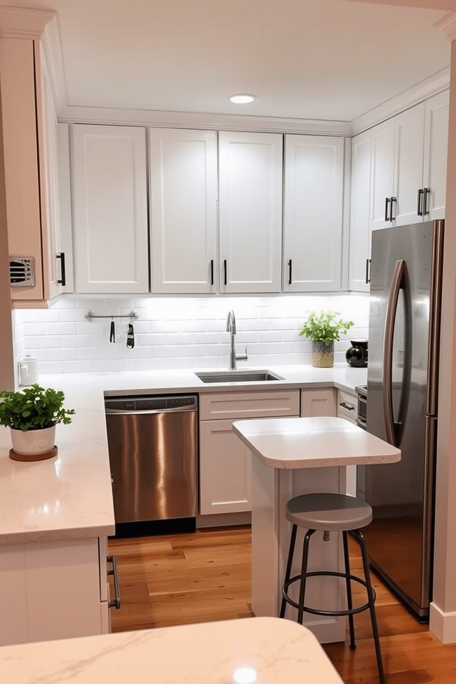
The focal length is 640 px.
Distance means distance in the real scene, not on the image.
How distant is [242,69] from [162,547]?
262 centimetres

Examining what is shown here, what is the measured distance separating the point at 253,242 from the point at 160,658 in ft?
11.0

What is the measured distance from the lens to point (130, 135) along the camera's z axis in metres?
3.85

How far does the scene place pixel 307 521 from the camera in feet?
7.32

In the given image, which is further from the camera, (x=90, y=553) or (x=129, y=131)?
(x=129, y=131)

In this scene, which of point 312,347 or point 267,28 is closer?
point 267,28

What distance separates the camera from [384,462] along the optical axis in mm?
2215

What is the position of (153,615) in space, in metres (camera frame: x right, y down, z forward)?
(-0.34, 1.26, 2.92)

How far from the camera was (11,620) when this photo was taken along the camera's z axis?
1.61 meters

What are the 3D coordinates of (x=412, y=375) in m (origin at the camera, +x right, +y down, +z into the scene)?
(0.81, 0.15, 2.81)

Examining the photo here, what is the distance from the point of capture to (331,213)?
420 cm

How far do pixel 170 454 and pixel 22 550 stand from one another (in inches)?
84.7

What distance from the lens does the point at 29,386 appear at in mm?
3648

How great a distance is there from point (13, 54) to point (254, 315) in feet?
8.08

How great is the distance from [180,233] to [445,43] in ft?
6.04

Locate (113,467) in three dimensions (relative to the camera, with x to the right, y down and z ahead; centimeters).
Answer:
(-66, 72, 367)

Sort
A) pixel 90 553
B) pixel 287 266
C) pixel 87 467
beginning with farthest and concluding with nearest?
pixel 287 266, pixel 87 467, pixel 90 553

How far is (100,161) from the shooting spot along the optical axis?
3.83 metres

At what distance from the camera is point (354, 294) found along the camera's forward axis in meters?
4.27

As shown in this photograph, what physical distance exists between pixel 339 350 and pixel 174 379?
1.33 m

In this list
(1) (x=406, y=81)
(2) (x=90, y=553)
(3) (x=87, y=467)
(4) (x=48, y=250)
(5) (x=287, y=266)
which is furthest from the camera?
(5) (x=287, y=266)

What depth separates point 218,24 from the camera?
255cm

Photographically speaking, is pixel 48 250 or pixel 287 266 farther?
pixel 287 266
